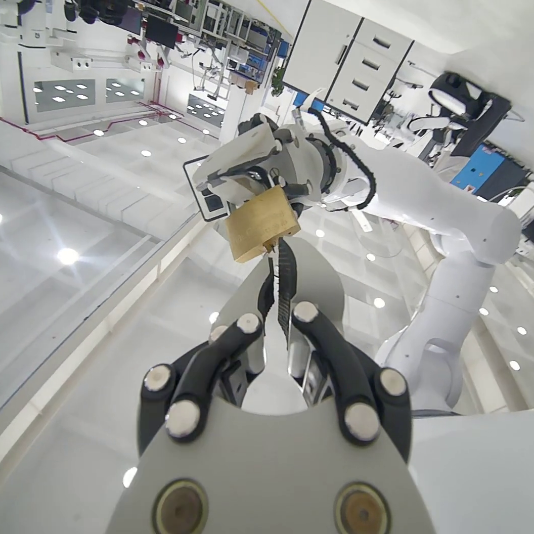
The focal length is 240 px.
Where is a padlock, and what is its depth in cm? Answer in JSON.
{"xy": [262, 222], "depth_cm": 14.7}
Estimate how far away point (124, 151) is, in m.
4.692
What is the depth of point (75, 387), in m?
2.356
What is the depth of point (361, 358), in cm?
7.6
